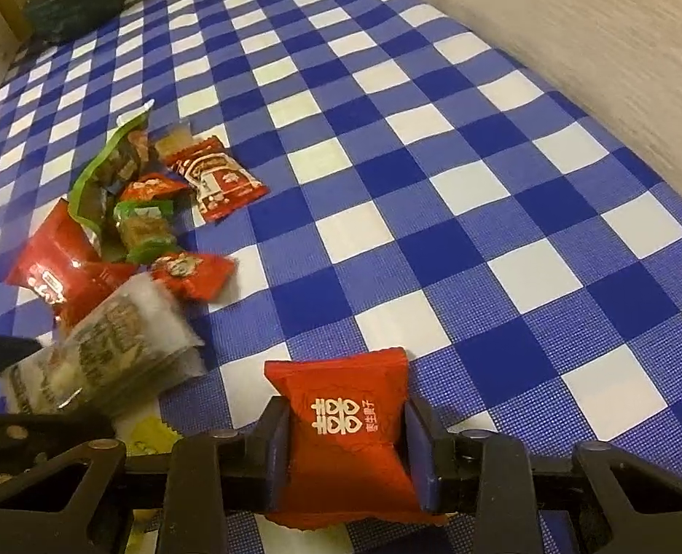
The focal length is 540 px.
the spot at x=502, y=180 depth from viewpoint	23 cm
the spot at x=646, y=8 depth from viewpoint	18 cm
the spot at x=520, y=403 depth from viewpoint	17 cm
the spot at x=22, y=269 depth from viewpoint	22 cm
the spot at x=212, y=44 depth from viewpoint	39 cm
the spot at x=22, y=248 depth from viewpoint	29 cm
